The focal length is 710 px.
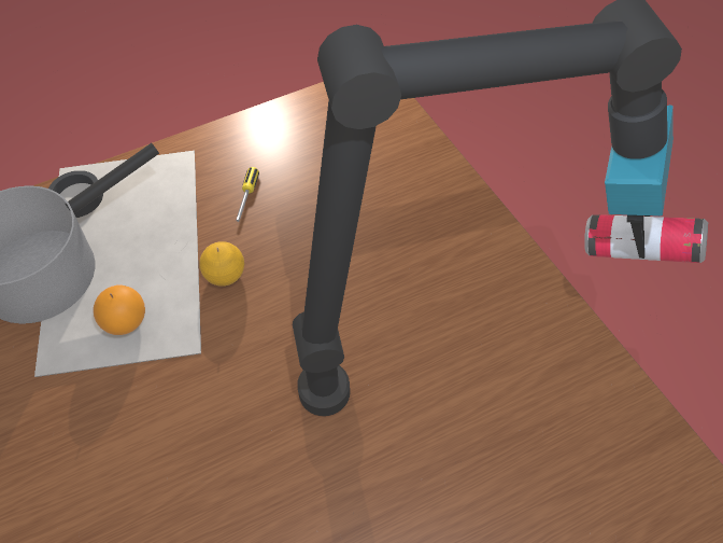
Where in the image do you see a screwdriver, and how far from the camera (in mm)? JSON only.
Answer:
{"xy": [247, 186], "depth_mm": 1269}

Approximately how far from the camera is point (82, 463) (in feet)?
3.258

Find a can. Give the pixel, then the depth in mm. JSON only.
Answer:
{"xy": [657, 238], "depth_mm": 867}

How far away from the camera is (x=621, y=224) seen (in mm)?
889

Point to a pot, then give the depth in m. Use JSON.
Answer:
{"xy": [27, 244], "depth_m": 1.217}

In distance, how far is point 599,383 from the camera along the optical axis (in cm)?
106.1

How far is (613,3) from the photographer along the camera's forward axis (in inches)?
25.94

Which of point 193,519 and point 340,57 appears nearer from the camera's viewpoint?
point 340,57

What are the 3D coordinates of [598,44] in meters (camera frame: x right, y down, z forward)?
(0.206, -0.197, 0.630)

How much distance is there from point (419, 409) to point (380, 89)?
1.926ft

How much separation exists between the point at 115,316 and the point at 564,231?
1.694 m

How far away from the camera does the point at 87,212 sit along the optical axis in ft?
4.126

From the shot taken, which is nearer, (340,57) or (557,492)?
(340,57)

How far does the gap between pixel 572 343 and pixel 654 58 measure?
0.550m

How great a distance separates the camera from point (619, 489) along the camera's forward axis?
38.19 inches

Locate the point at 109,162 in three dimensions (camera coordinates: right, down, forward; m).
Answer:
(-0.484, -0.210, 1.335)

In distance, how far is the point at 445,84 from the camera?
600mm

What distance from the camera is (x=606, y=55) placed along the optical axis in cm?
63.5

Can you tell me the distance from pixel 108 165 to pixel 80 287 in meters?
0.296

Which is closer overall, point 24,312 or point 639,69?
point 639,69
